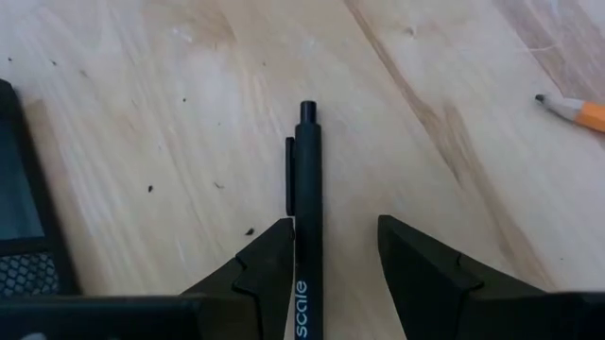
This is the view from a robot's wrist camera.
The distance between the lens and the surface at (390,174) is 0.100 meters.
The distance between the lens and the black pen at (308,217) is 0.097 meters.
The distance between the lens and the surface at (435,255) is 0.073 meters.
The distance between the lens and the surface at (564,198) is 0.093 meters.
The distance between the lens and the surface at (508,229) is 0.094 meters.
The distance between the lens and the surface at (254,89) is 0.113 meters.
